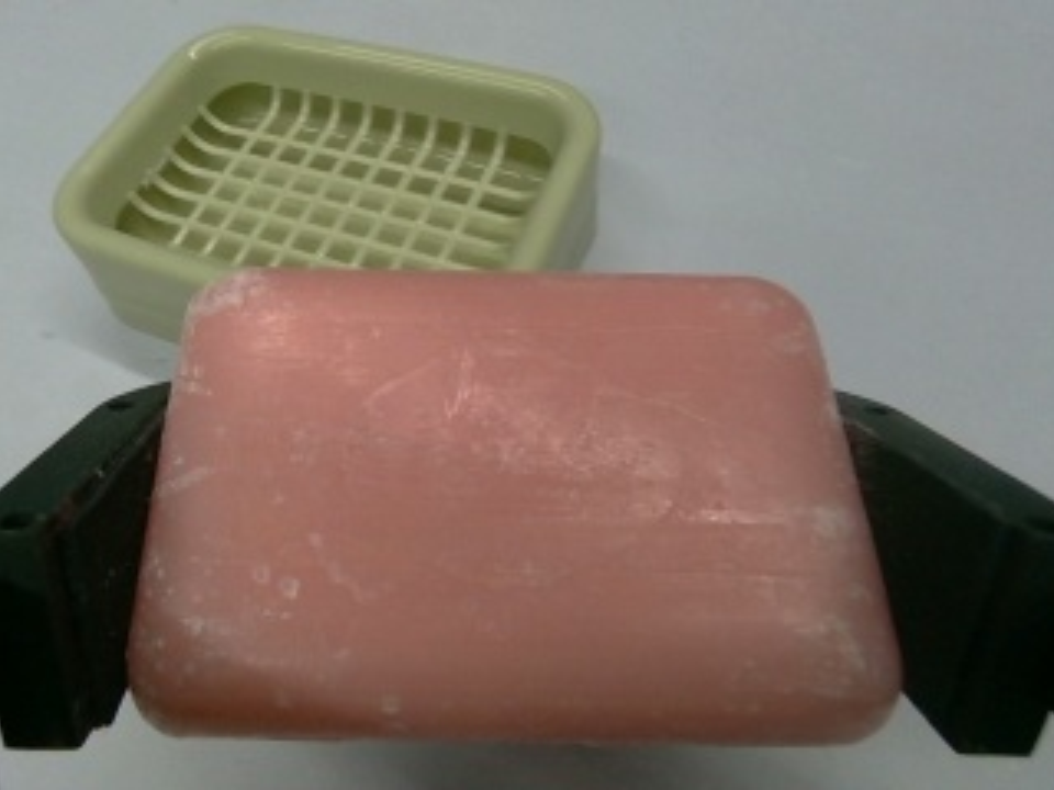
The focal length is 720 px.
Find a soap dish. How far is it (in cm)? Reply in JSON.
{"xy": [331, 156], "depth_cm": 19.3}
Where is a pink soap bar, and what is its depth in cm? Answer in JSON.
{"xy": [505, 495], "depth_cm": 7.0}
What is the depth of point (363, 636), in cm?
6.5
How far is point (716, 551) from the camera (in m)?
0.068
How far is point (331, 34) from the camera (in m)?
0.248
